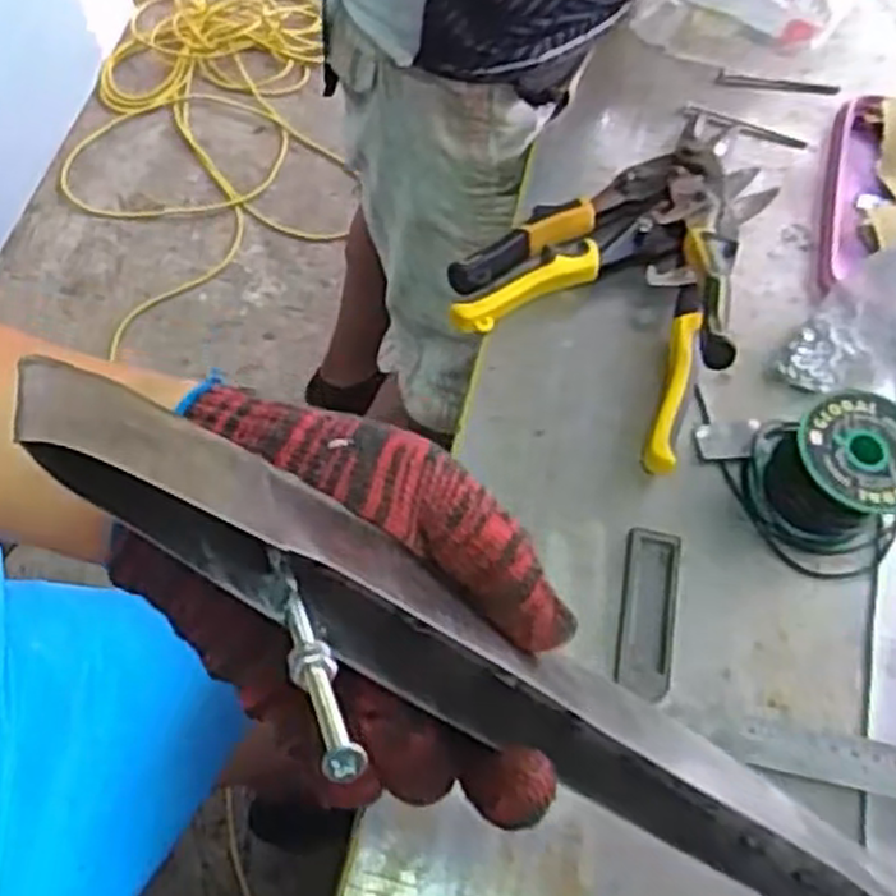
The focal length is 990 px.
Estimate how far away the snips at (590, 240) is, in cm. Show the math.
Opposite edges: (449, 270), (729, 268)
True size ~ 18.2 cm
Size in pixels = sqrt((729 - 449)**2 + (270 - 268)**2) = 280 px
Depth = focal length * true size / size in pixels = 990 * 18.2 / 280 = 64.3 cm
